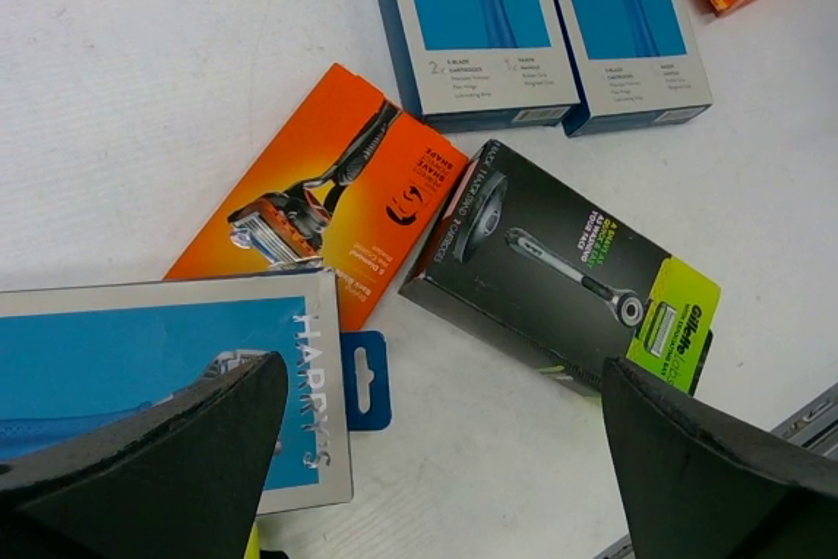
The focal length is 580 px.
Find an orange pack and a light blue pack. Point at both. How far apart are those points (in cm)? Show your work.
Orange pack: pixel (353, 179), depth: about 33.2 cm
Light blue pack: pixel (473, 28), depth: about 36.4 cm
Gap in the image plane: about 12.4 cm
Depth gap = 36.4 - 33.2 = 3.2 cm
Distance = sqrt(gap in the image plane^2 + depth gap^2) = sqrt(12.4^2 + 3.2^2) = 12.8 cm
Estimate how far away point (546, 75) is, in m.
0.376
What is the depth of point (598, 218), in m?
0.349
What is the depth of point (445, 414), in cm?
35.5
